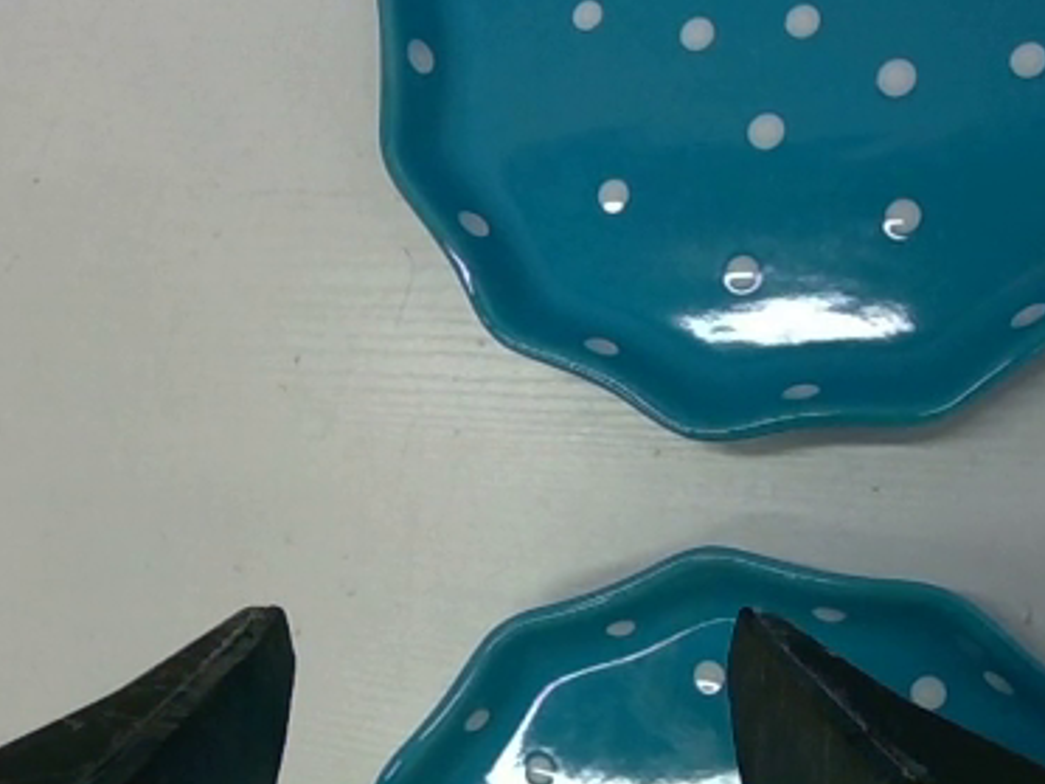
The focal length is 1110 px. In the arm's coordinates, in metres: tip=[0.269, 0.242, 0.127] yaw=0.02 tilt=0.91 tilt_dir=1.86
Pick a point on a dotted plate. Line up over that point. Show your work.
Dotted plate: pixel (790, 116)
Where the gripper would land: (663, 574)
Offset right in the picture ≈ 0.027 m
Offset up in the picture ≈ 0.102 m
Picture right, in the arm's axes = (cos(yaw), sin(yaw)) = (cos(0.02), sin(0.02)) = (1.000, 0.020)
Picture up, in the arm's axes = (-sin(yaw), cos(yaw)) = (-0.020, 1.000)
Move = offset right × picture right + offset up × picture up = 0.027 × (1.000, 0.020) + 0.102 × (-0.020, 1.000) = (0.025, 0.103) m
Target = tip + move = (0.269, 0.242) + (0.025, 0.103) = (0.294, 0.345) m
Length of the move = √(0.025² + 0.103²) = 0.106 m
Lined up already (within 0.02 m)? 0.106 ≥ 0.02, so no
